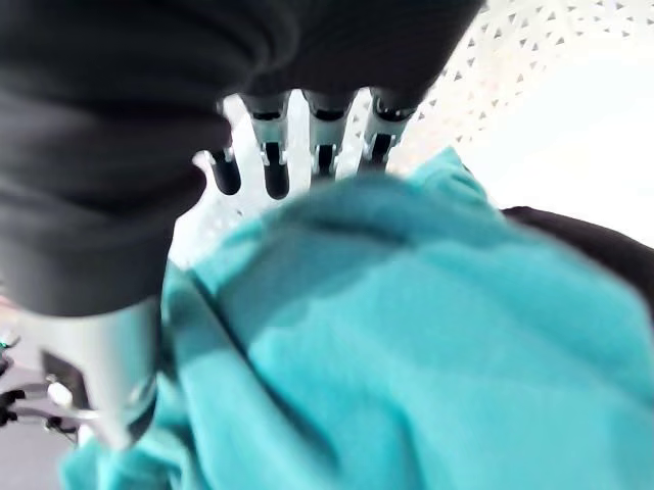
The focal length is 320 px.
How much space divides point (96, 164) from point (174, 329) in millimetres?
97

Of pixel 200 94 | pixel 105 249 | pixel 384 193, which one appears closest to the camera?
pixel 200 94

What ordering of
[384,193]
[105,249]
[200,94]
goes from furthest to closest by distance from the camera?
[384,193] > [105,249] > [200,94]

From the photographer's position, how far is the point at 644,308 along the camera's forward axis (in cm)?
11.8

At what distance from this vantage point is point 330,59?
87 millimetres

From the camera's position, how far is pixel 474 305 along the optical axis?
0.11 metres

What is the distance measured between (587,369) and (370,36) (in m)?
0.12

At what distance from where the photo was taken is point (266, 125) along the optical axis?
0.16m

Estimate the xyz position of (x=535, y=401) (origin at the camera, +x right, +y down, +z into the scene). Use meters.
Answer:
(0.064, 0.041, 0.095)

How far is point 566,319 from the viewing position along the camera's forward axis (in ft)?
0.35

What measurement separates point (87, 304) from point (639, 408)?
0.18m

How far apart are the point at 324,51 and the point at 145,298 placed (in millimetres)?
86

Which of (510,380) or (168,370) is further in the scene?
(168,370)

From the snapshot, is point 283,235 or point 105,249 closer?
point 105,249

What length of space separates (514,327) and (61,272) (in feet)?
0.48

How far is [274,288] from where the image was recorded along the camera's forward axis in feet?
0.44

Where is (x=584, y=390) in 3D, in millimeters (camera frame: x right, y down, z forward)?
(77, 37, 93)

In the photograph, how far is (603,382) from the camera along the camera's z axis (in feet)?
0.31

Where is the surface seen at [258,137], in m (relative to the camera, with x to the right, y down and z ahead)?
(-0.032, -0.066, 0.167)

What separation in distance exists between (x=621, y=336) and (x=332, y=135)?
0.14 meters

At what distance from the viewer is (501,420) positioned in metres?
0.10

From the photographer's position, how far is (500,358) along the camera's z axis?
0.10 m

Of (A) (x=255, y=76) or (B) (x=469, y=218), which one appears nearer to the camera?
(A) (x=255, y=76)
